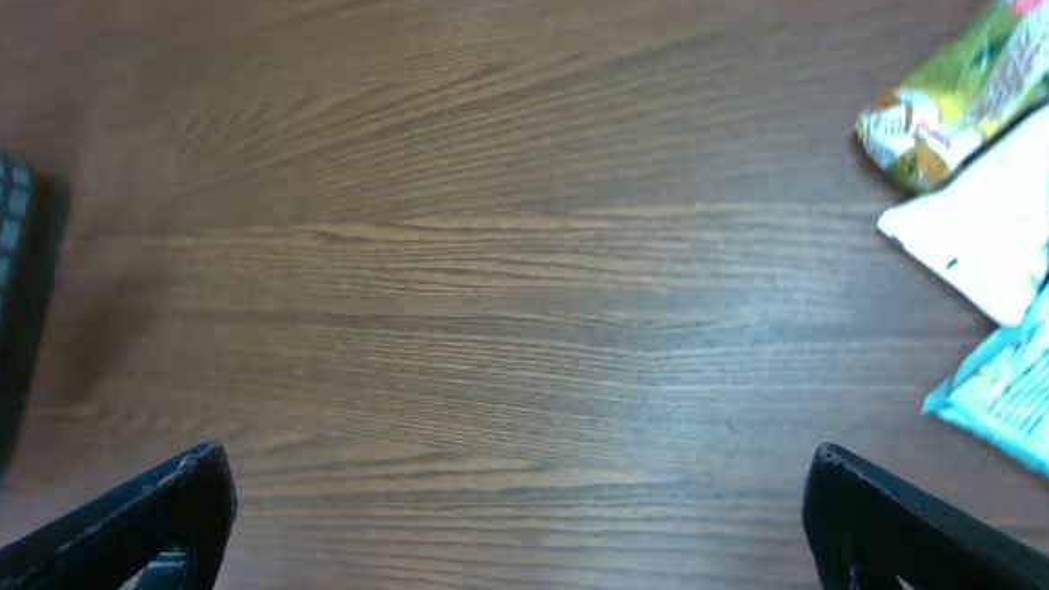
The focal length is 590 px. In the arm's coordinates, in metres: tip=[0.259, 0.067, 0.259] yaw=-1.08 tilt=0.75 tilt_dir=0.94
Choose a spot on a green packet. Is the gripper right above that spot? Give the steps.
Green packet: pixel (1028, 46)
Going straight down, the gripper lands at: (694, 424)
Error right in the image ≈ 0.166 m
Error up in the image ≈ 0.174 m
Image right, in the arm's axes = (cos(yaw), sin(yaw)) = (cos(-1.08), sin(-1.08)) = (0.471, -0.882)
Image up, in the arm's axes = (-sin(yaw), cos(yaw)) = (0.882, 0.471)
Move = error right × image right + error up × image up = 0.166 × (0.471, -0.882) + 0.174 × (0.882, 0.471) = (0.232, -0.064) m
New position = tip + move = (0.259, 0.067) + (0.232, -0.064) = (0.491, 0.003) m
Distance to move = √(0.232² + (-0.064)²) = 0.241 m
Lined up (within 0.02 m)? 0.241 ≥ 0.02, so no
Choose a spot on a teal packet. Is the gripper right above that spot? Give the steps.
Teal packet: pixel (1020, 396)
Going straight down, the gripper lands at: (694, 424)
Error right in the image ≈ 0.142 m
Error up in the image ≈ 0.015 m
Image right, in the arm's axes = (cos(yaw), sin(yaw)) = (cos(-1.08), sin(-1.08)) = (0.471, -0.882)
Image up, in the arm's axes = (-sin(yaw), cos(yaw)) = (0.882, 0.471)
Move = error right × image right + error up × image up = 0.142 × (0.471, -0.882) + 0.015 × (0.882, 0.471) = (0.080, -0.118) m
New position = tip + move = (0.259, 0.067) + (0.080, -0.118) = (0.339, -0.051) m
Distance to move = √(0.080² + (-0.118)²) = 0.143 m
Lined up (within 0.02 m)? 0.143 ≥ 0.02, so no
